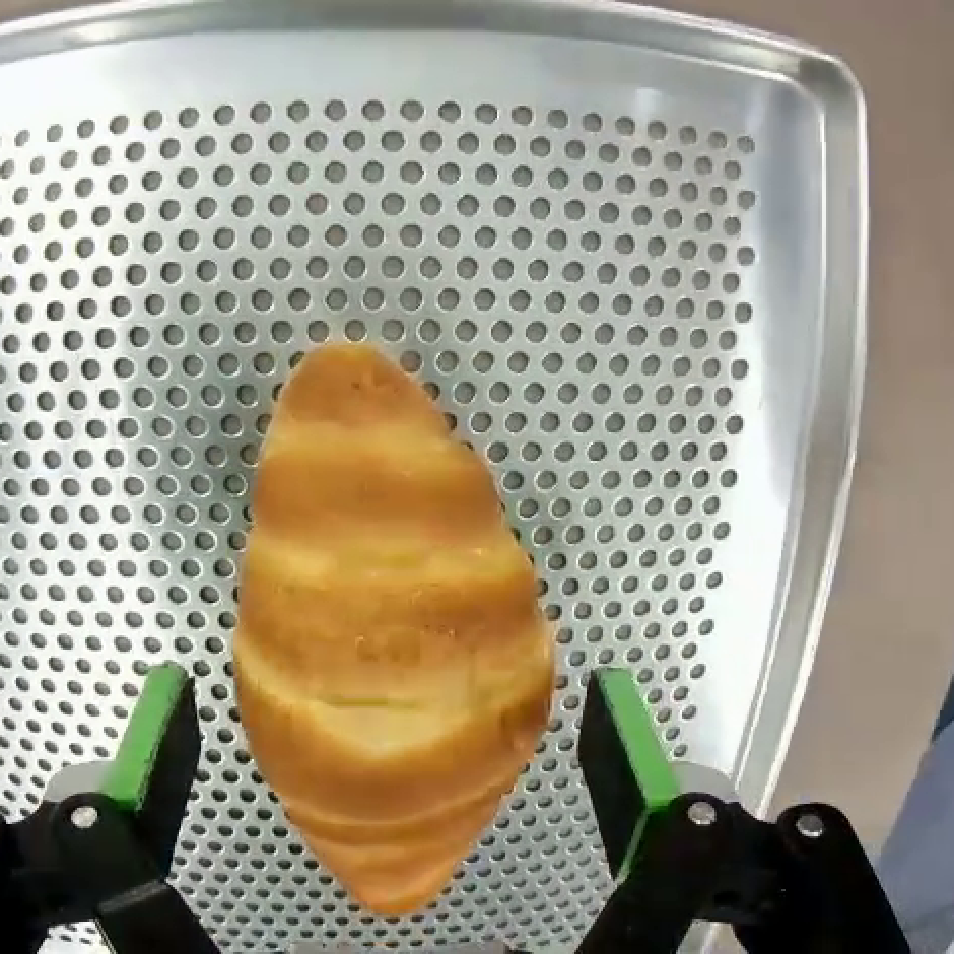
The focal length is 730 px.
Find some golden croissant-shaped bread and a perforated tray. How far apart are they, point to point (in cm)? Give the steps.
Golden croissant-shaped bread: at (394, 650), depth: about 13.0 cm
Perforated tray: at (47, 252), depth: about 15.1 cm
Gap across the image: about 11.5 cm
Depth gap = 15.1 - 13.0 = 2.1 cm
Distance = sqrt(gap across the image^2 + depth gap^2) = sqrt(11.5^2 + 2.1^2) = 11.7 cm
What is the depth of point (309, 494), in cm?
13.3
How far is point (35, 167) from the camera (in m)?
0.145
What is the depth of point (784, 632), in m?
0.181
